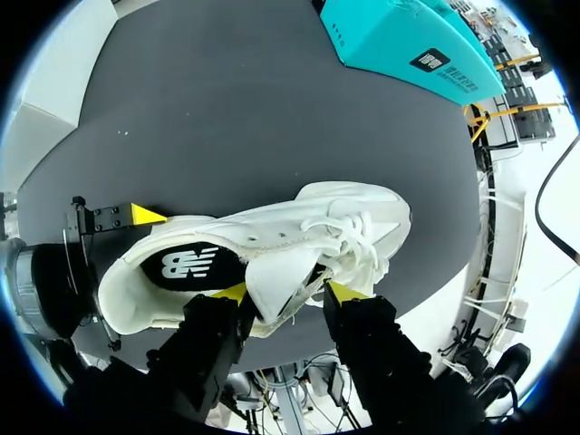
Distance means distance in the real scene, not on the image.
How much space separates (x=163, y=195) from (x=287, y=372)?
1075 mm

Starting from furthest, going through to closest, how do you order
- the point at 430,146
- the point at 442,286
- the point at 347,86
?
1. the point at 442,286
2. the point at 430,146
3. the point at 347,86

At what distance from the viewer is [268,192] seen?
19.7 cm

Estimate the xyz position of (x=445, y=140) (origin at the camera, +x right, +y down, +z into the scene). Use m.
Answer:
(0.300, -0.142, 0.264)

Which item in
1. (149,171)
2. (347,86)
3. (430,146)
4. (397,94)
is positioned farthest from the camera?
(430,146)

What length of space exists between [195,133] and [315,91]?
15.0 centimetres

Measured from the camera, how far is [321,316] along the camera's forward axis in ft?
0.73

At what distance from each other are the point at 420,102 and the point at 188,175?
0.38 m

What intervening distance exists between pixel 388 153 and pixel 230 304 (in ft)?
0.83

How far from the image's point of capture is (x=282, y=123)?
19.5cm

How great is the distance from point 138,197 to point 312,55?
282mm

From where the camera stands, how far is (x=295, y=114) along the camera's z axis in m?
0.20

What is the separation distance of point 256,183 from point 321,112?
114 mm

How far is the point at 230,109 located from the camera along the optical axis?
18.1 cm

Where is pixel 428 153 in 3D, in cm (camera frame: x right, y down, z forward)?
(22.9, -10.0, 25.0)

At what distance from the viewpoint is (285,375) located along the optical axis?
2.457 ft

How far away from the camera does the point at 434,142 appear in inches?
10.00

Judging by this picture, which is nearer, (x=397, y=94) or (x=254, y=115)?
(x=254, y=115)

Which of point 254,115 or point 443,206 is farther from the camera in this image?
point 443,206

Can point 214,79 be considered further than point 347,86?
No

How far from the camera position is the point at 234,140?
0.606ft

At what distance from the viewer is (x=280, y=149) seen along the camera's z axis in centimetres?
19.7

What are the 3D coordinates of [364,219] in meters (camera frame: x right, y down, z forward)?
(0.059, 0.005, 0.146)
